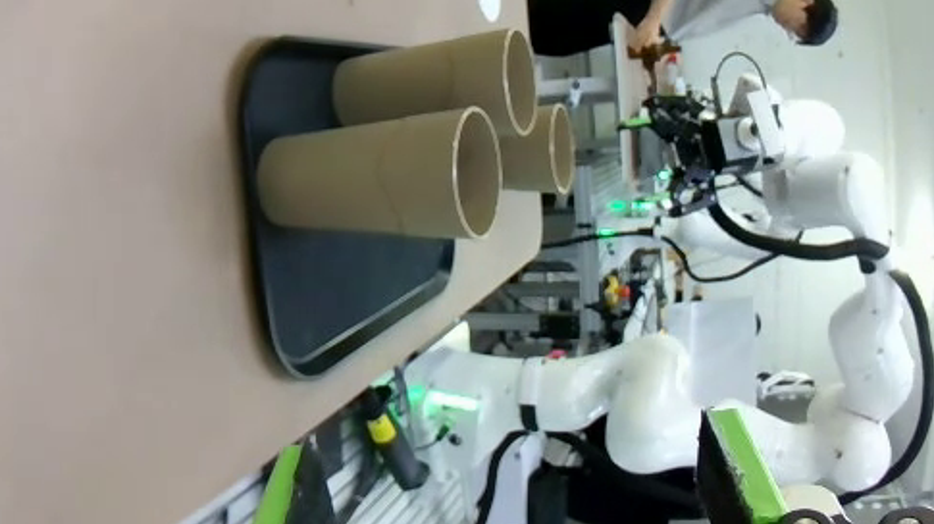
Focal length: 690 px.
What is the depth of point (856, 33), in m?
4.289
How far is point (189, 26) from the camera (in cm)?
41.8
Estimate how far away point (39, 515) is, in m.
0.293
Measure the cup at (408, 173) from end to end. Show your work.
Physical size ≈ 17.3 cm
Endpoints: (257, 173), (499, 173)
Size in the image = 499 - 257 = 242 px
